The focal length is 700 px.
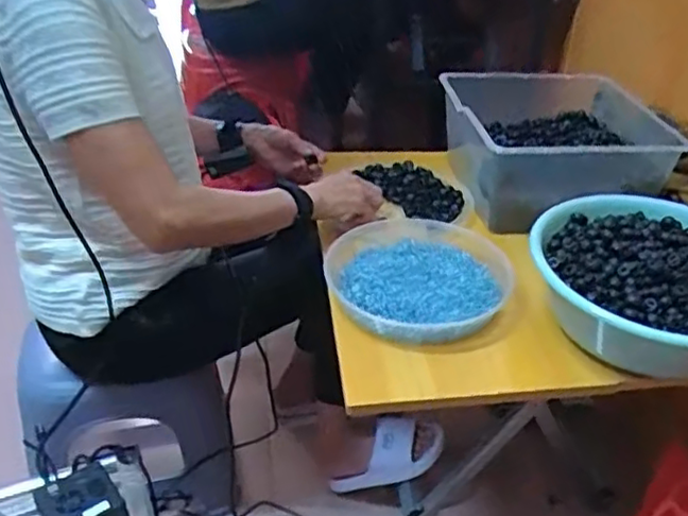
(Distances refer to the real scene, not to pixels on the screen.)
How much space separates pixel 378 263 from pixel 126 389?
1.202 ft

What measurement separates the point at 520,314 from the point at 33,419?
615 millimetres

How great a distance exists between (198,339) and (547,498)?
0.62 m

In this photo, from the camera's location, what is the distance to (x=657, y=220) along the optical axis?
0.78 meters

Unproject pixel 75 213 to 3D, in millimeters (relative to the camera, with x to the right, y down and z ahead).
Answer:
(-275, -45, 758)

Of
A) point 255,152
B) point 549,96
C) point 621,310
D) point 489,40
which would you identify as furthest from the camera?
point 489,40

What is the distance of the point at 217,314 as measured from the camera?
889mm

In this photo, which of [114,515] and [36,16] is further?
[114,515]

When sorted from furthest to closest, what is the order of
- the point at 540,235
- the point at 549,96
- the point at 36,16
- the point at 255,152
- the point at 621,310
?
the point at 549,96
the point at 255,152
the point at 540,235
the point at 621,310
the point at 36,16

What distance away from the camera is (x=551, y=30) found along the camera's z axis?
4.364 feet

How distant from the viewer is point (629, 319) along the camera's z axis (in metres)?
0.66

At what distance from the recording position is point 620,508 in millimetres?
1056

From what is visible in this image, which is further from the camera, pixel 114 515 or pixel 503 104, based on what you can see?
pixel 503 104

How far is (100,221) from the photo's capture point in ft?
2.51

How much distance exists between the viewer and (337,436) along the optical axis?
1.08 metres

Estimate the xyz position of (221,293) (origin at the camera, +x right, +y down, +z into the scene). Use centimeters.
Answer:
(-15.3, 4.5, 90.2)

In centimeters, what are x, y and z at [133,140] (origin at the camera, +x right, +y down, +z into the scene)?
(-18.7, -10.5, 65.4)

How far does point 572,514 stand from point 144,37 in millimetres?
917

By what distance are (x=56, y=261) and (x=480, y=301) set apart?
0.46 meters

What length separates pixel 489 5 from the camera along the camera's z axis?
1.23 meters

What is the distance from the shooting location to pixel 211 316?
0.88 m

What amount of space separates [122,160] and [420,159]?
1.608ft

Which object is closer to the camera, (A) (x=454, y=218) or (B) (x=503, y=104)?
(A) (x=454, y=218)
